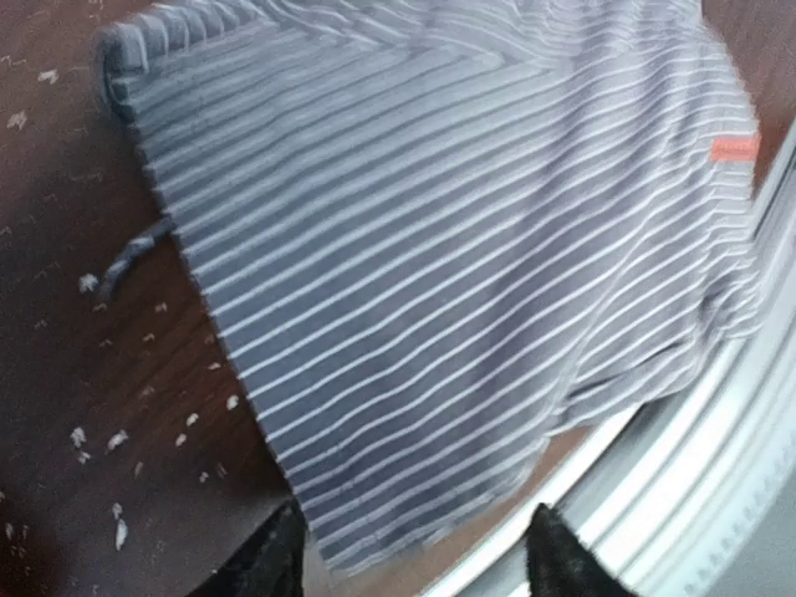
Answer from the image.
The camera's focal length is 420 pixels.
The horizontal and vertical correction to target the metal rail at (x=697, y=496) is 5.4 in to the right and 2.4 in down.
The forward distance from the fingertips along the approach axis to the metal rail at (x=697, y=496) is 1.7 in.
